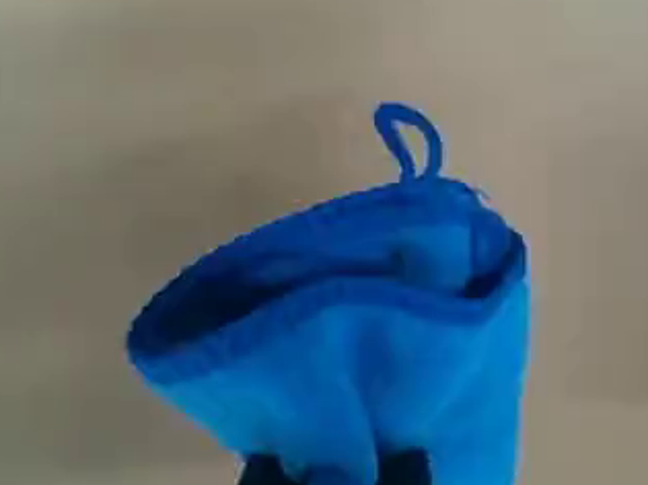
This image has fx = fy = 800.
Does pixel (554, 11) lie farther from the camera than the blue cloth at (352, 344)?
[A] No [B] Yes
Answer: [B] Yes
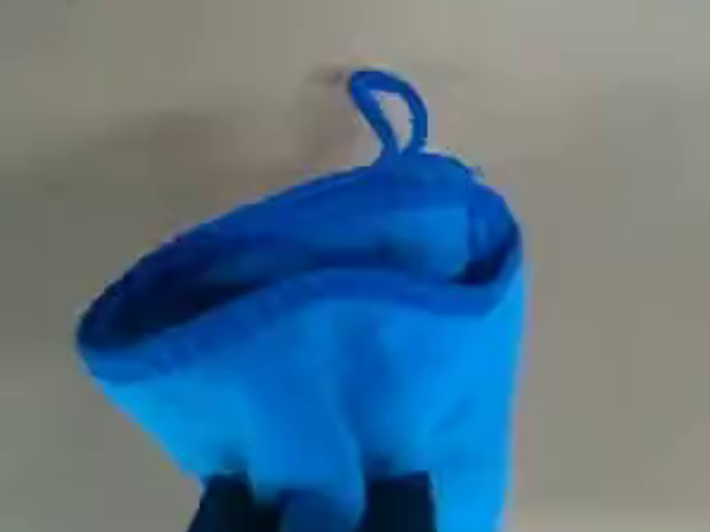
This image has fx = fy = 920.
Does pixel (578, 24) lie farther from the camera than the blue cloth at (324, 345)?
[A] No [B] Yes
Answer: [B] Yes
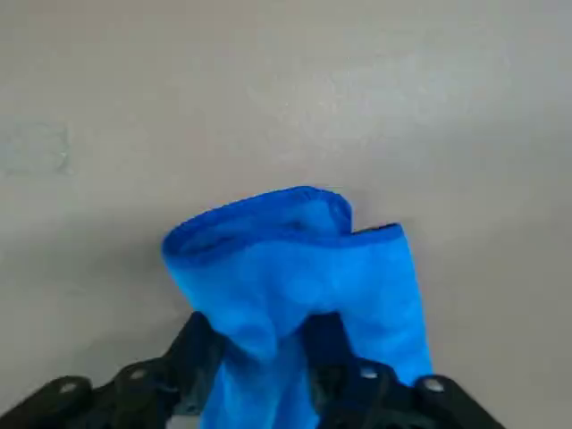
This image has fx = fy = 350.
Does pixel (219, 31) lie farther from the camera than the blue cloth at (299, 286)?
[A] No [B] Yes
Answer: [B] Yes
